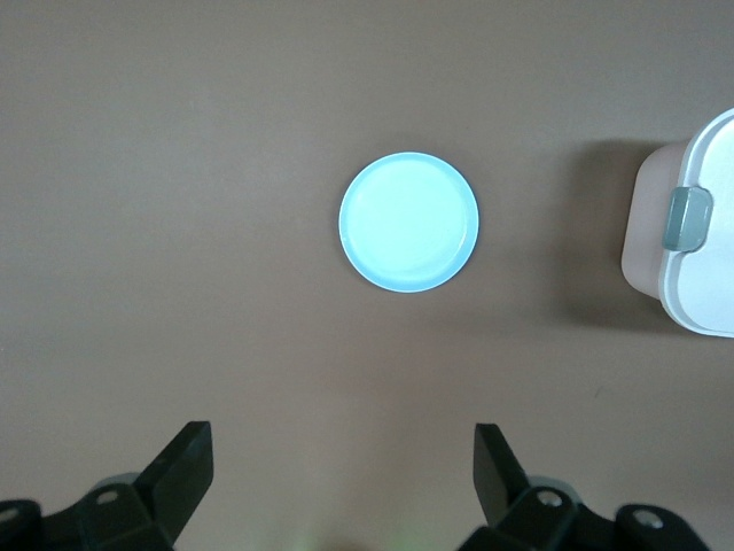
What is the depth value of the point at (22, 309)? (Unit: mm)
~646mm

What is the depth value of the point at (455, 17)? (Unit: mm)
~564mm

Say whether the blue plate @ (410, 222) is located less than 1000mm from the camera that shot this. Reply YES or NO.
YES

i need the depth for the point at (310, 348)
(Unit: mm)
~645mm

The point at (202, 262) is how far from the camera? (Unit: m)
~0.628m

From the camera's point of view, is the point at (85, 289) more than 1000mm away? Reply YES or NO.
NO

